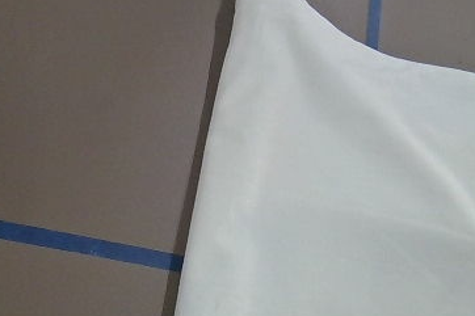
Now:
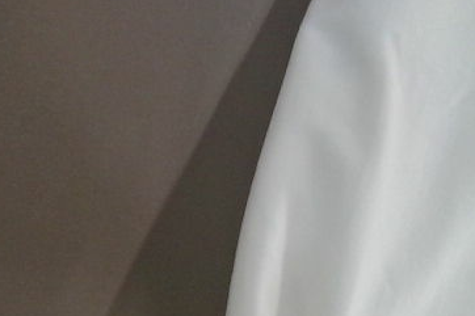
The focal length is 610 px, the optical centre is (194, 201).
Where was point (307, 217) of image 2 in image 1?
out of view
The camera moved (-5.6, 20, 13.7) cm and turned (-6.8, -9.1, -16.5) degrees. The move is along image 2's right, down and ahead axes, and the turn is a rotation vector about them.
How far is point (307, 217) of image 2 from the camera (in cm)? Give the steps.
In image 1: out of view, so can't triangulate
Depth ≈ 20.0 cm
